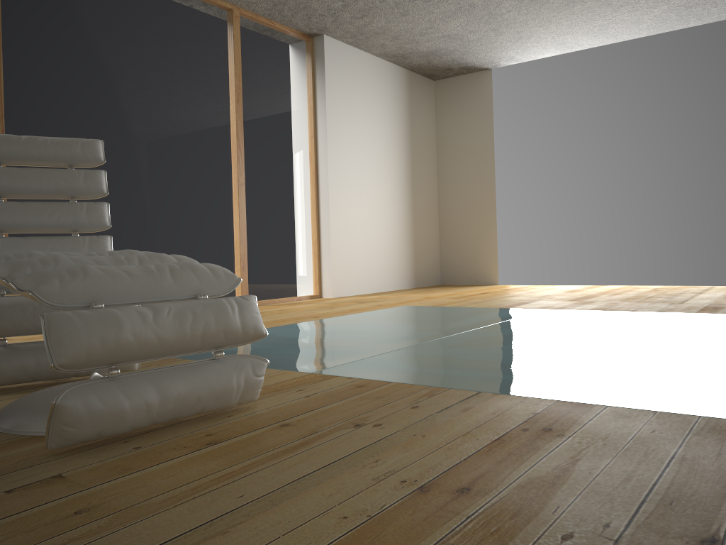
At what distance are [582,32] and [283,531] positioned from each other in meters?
6.08

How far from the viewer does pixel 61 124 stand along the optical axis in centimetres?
391

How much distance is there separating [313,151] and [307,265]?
3.50ft

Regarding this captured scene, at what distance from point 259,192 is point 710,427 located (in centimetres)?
435

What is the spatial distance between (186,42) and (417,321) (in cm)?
279

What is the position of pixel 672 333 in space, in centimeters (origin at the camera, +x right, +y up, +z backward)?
(140, -36, -284)

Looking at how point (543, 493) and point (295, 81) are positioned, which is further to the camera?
point (295, 81)

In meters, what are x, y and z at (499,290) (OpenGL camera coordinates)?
(1.34, -0.36, -6.17)

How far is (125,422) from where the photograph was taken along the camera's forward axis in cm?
138

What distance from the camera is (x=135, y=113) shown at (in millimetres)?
4342

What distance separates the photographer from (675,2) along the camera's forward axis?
5329 mm

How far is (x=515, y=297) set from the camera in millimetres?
5207

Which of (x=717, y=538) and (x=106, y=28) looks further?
(x=106, y=28)

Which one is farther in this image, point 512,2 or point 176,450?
point 512,2

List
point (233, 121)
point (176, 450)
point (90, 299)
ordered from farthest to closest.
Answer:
point (233, 121) > point (90, 299) > point (176, 450)

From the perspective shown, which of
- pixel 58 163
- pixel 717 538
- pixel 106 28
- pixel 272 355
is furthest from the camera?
pixel 106 28

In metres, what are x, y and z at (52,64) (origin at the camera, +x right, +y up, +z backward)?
(-1.92, 1.17, -3.87)

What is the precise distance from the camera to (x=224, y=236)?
4977mm

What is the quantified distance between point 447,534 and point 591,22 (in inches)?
228

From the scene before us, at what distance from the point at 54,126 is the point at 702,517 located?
3.98m

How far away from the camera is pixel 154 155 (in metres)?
4.46

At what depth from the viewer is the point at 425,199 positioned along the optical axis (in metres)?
7.30

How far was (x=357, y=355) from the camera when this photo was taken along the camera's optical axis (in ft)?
8.16
